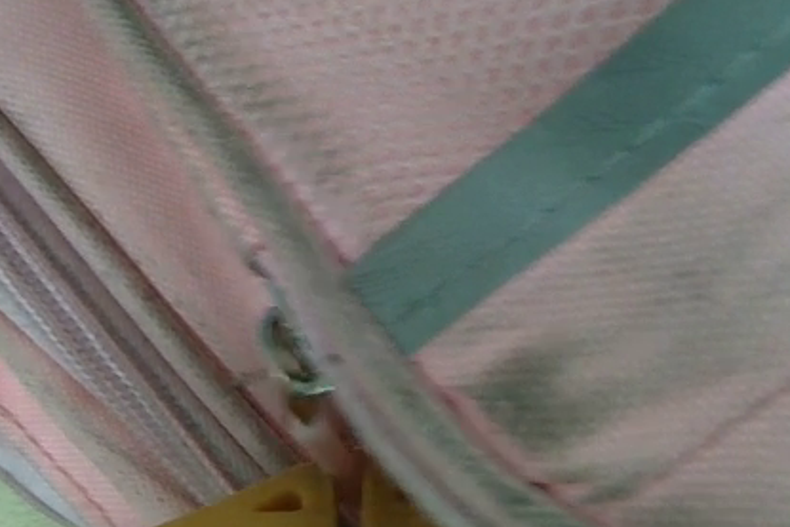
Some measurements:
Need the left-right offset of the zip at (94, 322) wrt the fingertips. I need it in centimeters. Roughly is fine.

It's 3 centimeters to the left.

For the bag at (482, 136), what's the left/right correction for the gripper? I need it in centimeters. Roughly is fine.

I'd say 1 centimeter to the right.

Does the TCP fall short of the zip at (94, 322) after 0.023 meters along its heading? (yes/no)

no

